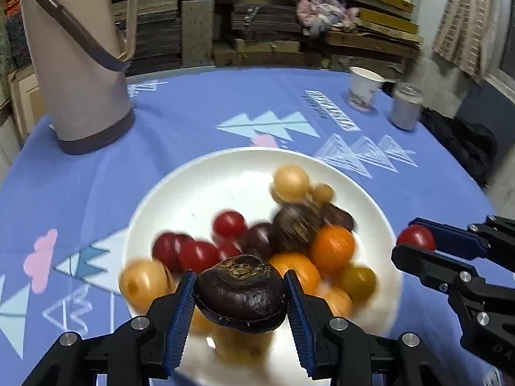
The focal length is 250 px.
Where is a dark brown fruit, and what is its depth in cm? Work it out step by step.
Position in the image: (296, 223)
Edge pixels: (294, 251), (297, 203)
Apparent span = sqrt((297 - 294)**2 + (251 - 203)**2) = 48 px
Physical span ~ 3.7 cm
Distance from the camera = focal length * physical span / apparent span = 250 * 3.7 / 48 = 19.3 cm
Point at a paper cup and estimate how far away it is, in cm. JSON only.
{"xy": [364, 81], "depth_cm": 40.9}
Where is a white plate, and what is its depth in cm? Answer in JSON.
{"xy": [233, 179], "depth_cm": 28.8}
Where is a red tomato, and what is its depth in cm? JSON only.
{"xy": [416, 236], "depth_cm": 12.3}
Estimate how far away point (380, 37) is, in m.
1.021
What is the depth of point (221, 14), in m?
1.159
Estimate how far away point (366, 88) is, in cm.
41.9
